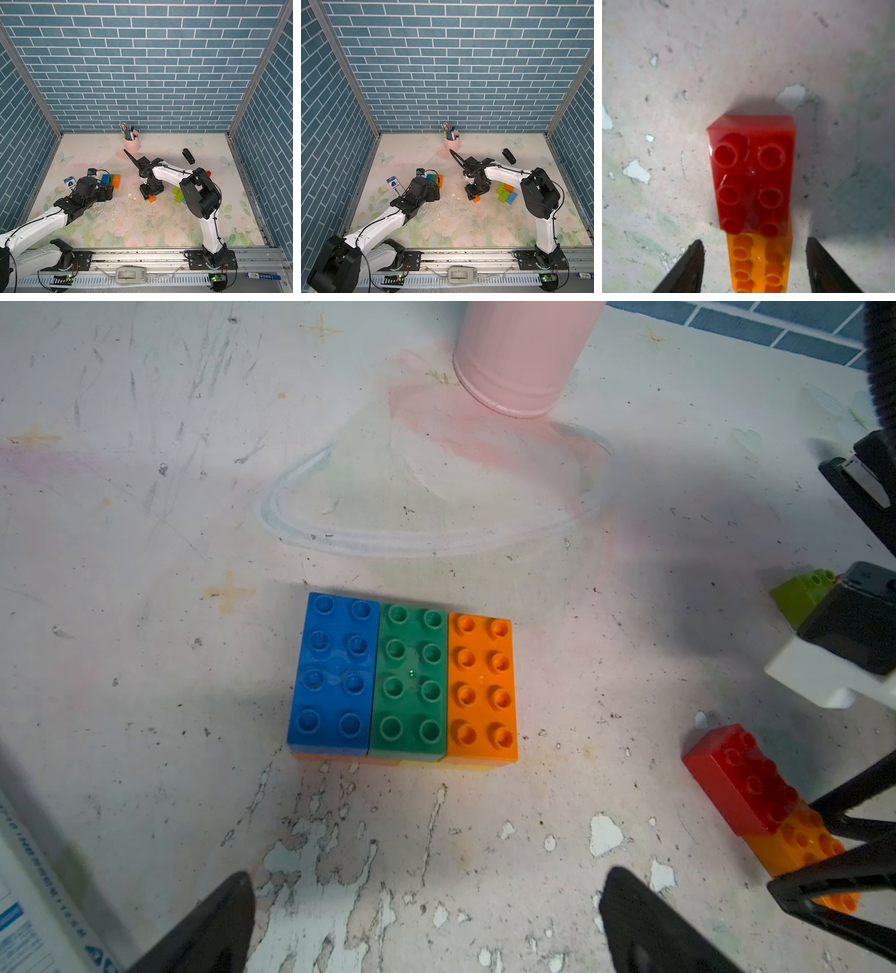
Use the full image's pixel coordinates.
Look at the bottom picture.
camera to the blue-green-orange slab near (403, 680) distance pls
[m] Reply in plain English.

The camera sees the blue-green-orange slab near (403, 680) at a depth of 0.163 m.

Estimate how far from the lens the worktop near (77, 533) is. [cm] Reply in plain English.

Measured from the camera, the worktop near (77, 533) is 19.0 cm away.

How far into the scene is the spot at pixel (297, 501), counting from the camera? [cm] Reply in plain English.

Seen from the camera, the spot at pixel (297, 501) lies at a depth of 23.0 cm.

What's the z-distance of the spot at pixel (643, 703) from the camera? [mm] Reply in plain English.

The distance between the lens and the spot at pixel (643, 703) is 234 mm.

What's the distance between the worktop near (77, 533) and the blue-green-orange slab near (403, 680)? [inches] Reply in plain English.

Measured in 3D, the distance from the worktop near (77, 533) to the blue-green-orange slab near (403, 680) is 7.4 in.

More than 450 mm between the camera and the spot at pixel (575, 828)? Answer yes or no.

No.

